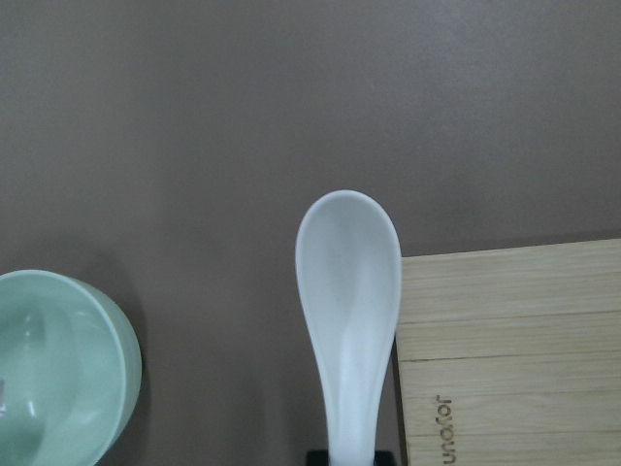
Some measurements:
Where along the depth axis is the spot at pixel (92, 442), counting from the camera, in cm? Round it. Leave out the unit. 30
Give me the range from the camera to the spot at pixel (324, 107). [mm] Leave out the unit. 318
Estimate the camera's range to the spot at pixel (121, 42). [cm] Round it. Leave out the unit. 35
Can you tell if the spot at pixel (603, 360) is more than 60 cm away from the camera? nope
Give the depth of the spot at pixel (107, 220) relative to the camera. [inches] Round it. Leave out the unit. 13
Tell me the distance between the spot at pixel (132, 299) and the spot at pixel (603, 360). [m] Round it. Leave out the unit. 0.31
